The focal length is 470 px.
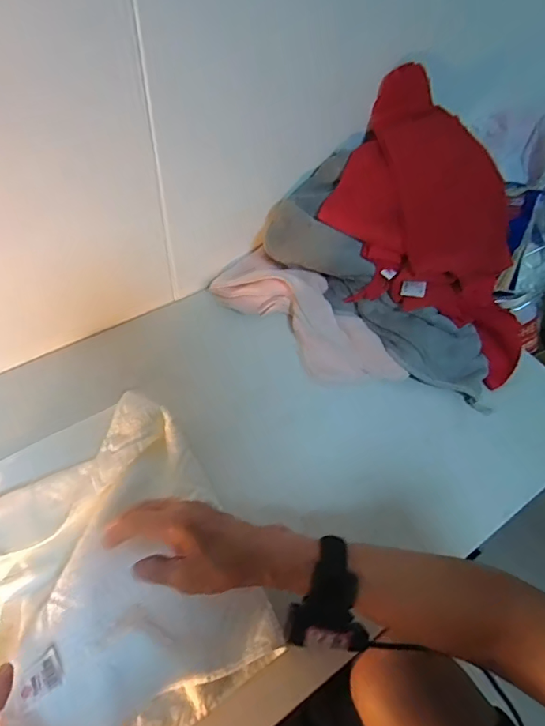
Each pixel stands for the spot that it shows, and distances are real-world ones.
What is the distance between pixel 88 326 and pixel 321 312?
0.320 metres

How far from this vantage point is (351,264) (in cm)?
63.0

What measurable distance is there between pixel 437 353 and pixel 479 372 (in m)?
0.068

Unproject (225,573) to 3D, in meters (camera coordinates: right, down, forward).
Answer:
(-0.039, 0.174, 0.387)

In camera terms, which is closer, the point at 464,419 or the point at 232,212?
the point at 464,419

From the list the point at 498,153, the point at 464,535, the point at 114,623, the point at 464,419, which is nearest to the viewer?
the point at 114,623

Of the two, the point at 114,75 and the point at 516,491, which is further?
the point at 516,491

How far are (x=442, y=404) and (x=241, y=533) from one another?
0.340 m

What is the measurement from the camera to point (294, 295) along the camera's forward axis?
66.6cm

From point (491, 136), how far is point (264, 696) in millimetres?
896

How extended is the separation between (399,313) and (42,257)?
452 mm

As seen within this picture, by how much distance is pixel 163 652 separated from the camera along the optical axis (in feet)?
1.395

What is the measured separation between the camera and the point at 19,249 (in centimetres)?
53.8

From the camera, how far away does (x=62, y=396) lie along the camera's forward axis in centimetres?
62.8

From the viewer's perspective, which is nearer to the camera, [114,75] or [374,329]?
[114,75]

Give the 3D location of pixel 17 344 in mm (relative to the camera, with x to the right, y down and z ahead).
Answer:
(-329, -24, 602)

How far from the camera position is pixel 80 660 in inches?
15.44

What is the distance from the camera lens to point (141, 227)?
573 millimetres

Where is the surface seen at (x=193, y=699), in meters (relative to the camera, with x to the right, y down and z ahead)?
(-0.070, 0.299, 0.415)

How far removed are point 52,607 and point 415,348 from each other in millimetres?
504

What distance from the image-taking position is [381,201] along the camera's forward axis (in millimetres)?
591

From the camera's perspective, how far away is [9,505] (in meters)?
0.486

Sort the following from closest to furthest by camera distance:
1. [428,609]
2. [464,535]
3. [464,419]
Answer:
1. [428,609]
2. [464,535]
3. [464,419]
